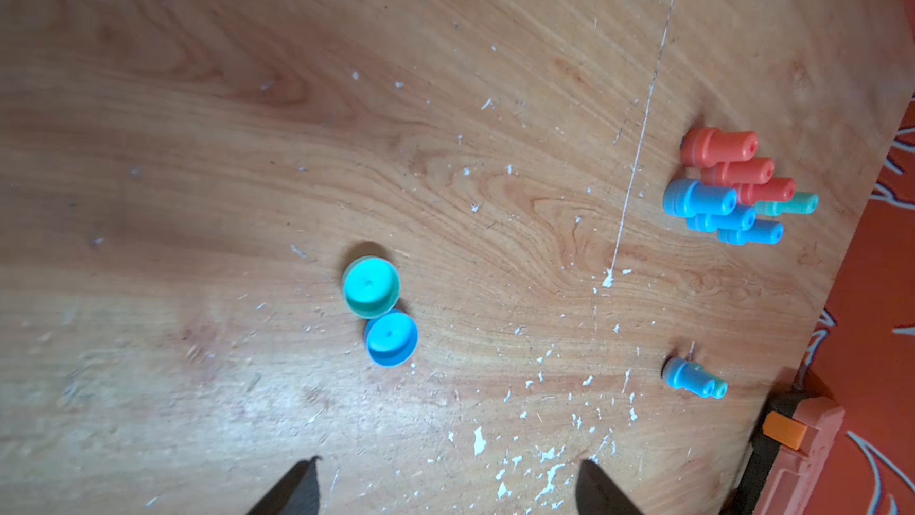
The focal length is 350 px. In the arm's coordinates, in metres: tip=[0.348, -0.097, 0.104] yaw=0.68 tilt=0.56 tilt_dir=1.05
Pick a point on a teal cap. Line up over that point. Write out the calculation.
Teal cap: pixel (371, 285)
Going straight down, the gripper lands at: (353, 349)
Error right in the picture ~ 0.010 m
Error up in the picture ~ 0.029 m
Picture right, in the arm's axes = (cos(yaw), sin(yaw)) = (cos(0.68), sin(0.68)) = (0.778, 0.629)
Picture up, in the arm's axes = (-sin(yaw), cos(yaw)) = (-0.629, 0.778)
Move = error right * picture right + error up * picture up = 0.010 * (0.778, 0.629) + 0.029 * (-0.629, 0.778) = (-0.010, 0.029) m
New position = tip + move = (0.348, -0.097) + (-0.010, 0.029) = (0.338, -0.068) m
Length of the move = sqrt((-0.010)**2 + 0.029**2) = 0.031 m
Lined up to begin with (within 0.02 m)? 0.031 >= 0.02, so no
